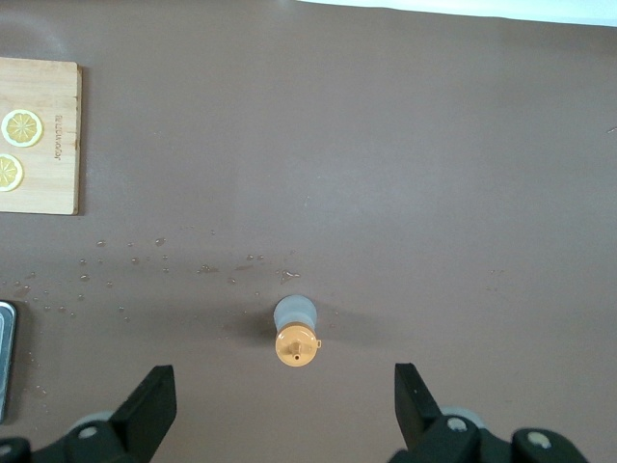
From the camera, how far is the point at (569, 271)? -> 0.647 meters.
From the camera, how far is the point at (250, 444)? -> 0.630 meters.
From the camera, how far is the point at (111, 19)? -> 0.595 meters.
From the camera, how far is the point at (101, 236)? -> 0.607 meters.
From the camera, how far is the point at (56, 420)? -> 0.613 meters.
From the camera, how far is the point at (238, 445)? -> 0.630 meters.
